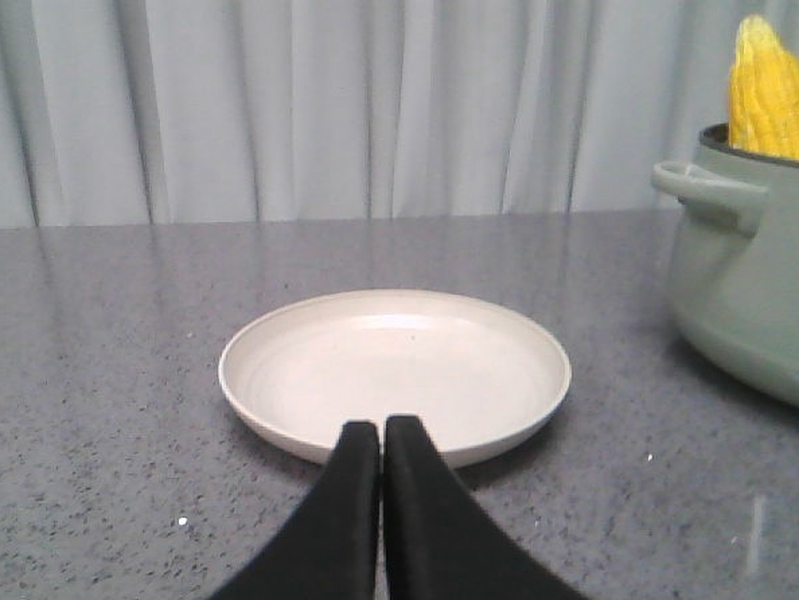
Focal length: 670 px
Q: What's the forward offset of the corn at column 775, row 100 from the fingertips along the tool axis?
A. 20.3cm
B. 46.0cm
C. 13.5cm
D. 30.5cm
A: D
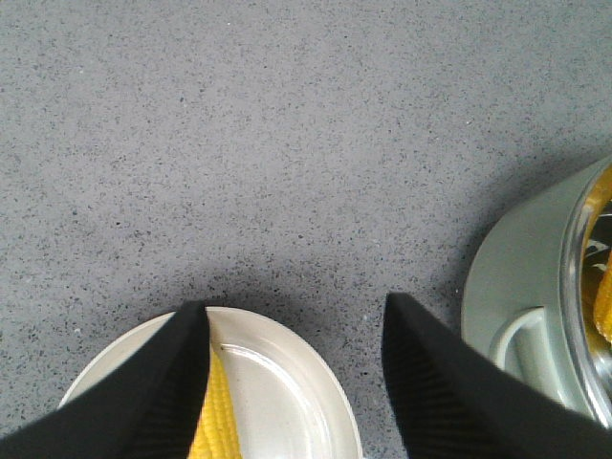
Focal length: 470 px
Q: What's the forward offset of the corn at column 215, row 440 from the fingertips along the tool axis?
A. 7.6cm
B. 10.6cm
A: B
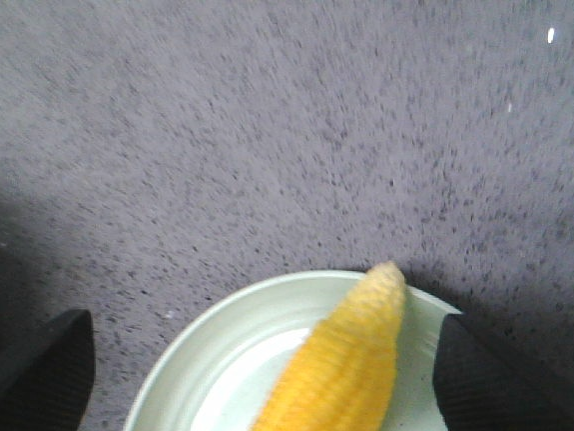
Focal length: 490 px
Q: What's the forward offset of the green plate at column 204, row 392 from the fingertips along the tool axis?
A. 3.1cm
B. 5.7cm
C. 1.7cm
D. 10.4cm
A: D
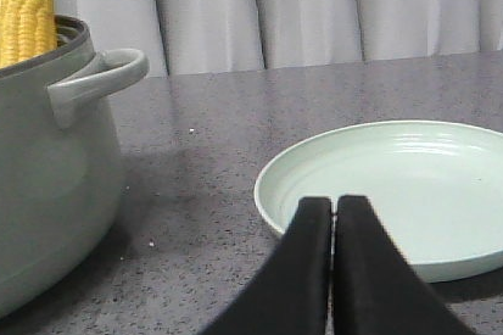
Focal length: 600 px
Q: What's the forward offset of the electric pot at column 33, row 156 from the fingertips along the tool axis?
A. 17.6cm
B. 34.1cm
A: A
